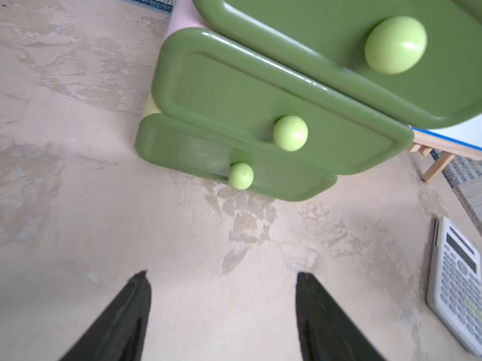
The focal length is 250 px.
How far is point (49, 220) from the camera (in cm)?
18.4
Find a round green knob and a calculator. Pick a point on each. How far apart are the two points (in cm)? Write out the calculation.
Round green knob: at (396, 42), depth ~ 10.5 cm
Calculator: at (454, 291), depth ~ 32.0 cm
Difference in the image plane ~ 31.5 cm
Depth difference = 32.0 - 10.5 = 21.5 cm
Total distance = sqrt(difference in the image plane**2 + depth difference**2) = sqrt(31.5**2 + 21.5**2) = 38.1 cm
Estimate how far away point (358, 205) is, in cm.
34.1
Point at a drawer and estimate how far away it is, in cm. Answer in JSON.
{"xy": [221, 88], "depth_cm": 14.3}
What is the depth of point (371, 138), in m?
0.17
